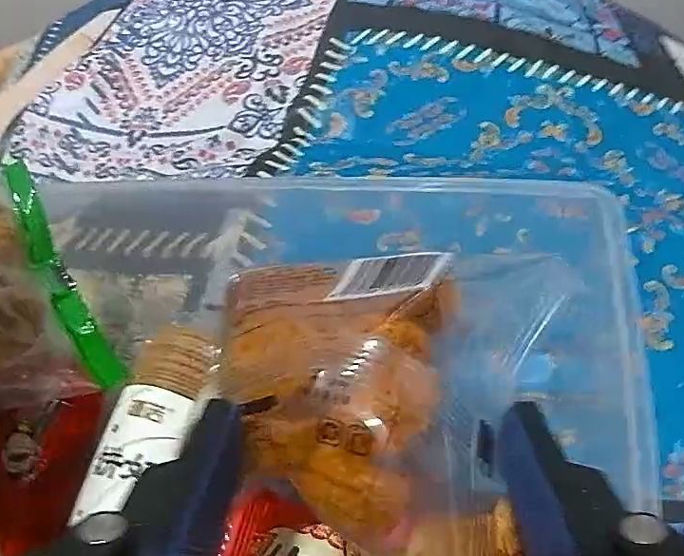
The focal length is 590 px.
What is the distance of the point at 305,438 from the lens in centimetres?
11.5

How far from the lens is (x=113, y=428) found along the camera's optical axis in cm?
15.5

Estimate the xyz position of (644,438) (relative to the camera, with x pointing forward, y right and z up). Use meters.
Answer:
(0.096, 0.056, -0.030)

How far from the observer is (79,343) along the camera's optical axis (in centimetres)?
16.8

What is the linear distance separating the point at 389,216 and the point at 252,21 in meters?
0.184

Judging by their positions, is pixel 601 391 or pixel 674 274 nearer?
pixel 601 391

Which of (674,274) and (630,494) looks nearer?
(630,494)

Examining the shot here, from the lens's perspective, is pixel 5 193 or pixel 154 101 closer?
pixel 5 193

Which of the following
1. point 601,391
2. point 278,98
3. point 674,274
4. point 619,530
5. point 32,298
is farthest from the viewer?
point 278,98

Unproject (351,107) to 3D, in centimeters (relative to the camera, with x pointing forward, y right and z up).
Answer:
(29.5, 0.4, 8.8)

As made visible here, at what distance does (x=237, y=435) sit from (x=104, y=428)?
2.96 inches

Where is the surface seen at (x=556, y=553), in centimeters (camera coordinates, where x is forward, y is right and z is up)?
(7.7, 3.2, -4.2)

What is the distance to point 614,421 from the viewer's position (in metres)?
0.102

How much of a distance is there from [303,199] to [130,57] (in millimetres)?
170

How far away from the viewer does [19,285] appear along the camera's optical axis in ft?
0.516

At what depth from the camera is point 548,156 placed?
0.915 feet

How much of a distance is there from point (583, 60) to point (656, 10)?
1002mm

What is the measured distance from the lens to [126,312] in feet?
0.754

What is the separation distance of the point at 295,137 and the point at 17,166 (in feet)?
0.488

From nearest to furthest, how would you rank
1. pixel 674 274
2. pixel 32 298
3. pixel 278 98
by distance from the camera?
pixel 32 298
pixel 674 274
pixel 278 98

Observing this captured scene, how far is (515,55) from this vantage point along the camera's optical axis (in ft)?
1.025

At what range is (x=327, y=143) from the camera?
0.286 metres
